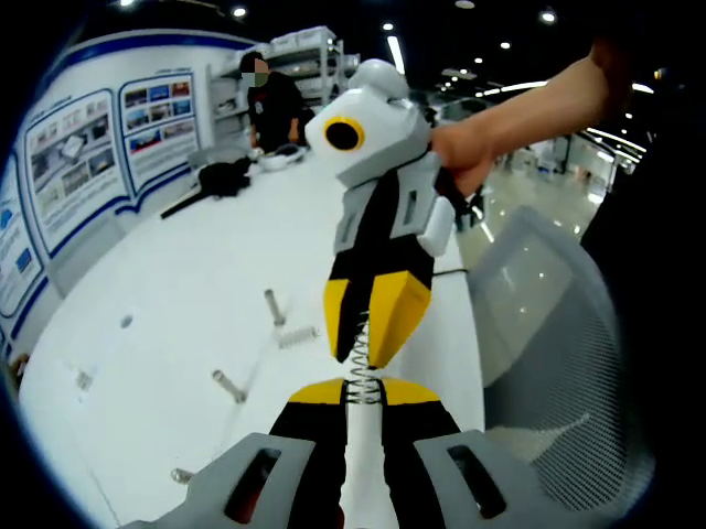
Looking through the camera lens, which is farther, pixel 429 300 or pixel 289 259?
pixel 289 259

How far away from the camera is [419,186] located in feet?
0.43

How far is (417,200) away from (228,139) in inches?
125.58

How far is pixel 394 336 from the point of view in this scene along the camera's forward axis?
0.11 meters

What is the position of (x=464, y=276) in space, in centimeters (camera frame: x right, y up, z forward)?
(18.5, -1.1, 37.3)

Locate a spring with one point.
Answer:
(359, 354)

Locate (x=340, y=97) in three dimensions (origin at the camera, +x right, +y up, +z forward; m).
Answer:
(-0.011, 0.109, 0.119)

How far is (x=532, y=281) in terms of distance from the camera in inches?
10.12

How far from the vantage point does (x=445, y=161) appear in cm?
15.8

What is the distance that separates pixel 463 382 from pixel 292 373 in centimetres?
19.8

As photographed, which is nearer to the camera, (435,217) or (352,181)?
(435,217)

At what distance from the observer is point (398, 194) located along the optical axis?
0.508 feet

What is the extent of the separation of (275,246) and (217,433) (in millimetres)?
368

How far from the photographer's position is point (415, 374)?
24.1 centimetres

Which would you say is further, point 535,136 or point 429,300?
point 535,136

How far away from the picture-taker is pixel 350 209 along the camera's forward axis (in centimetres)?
17.2

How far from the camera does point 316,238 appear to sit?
1.575 ft

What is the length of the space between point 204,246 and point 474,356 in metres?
0.59
